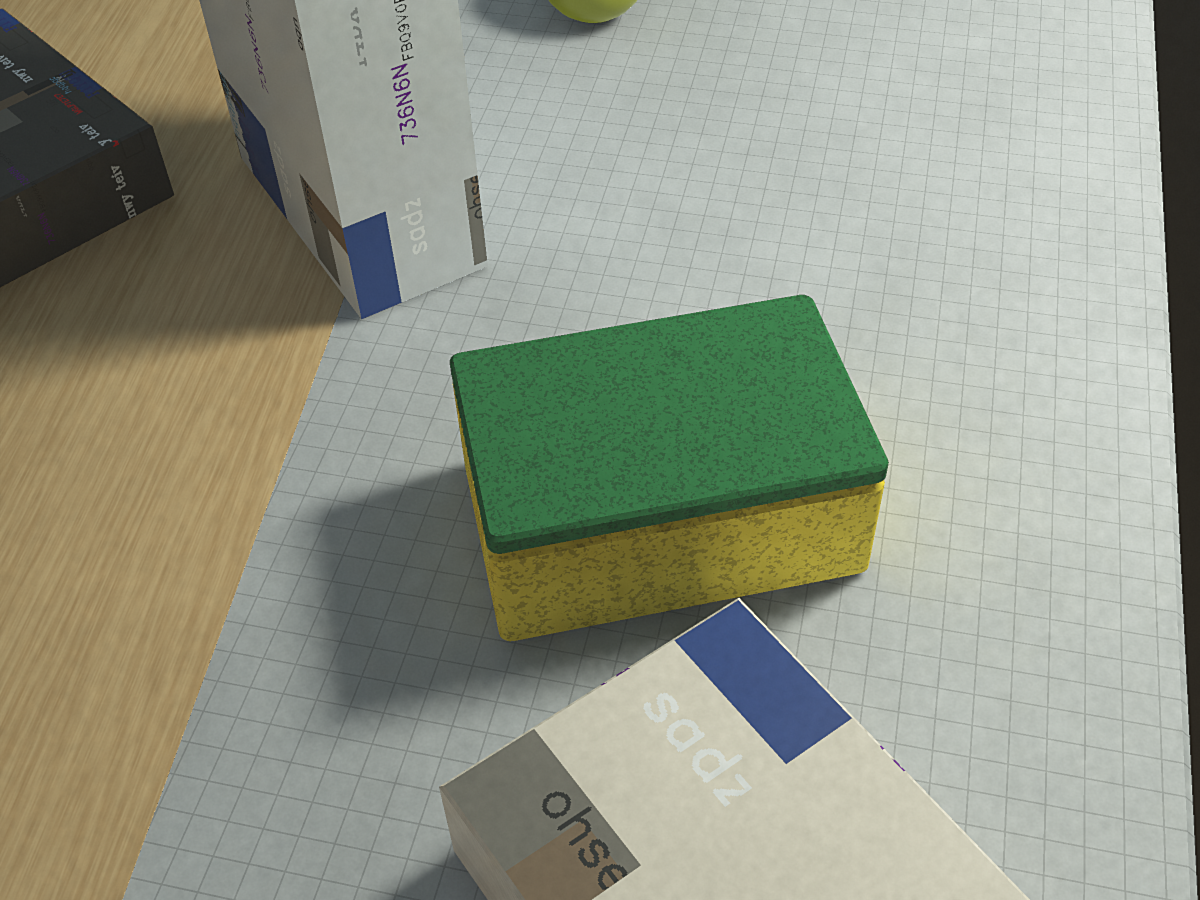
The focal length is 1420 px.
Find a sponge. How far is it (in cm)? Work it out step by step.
Pixel: (665, 465)
Endpoints: (472, 499), (869, 422)
Size in the image = sqrt((869 - 472)**2 + (499 - 422)**2) = 404 px
Physical size ~ 9.1 cm
Distance from the camera = focal length * physical size / size in the image = 1420 * 9.1 / 404 = 32.0 cm
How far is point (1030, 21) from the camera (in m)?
0.498
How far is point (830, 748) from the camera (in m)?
0.279
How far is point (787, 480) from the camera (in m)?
0.310
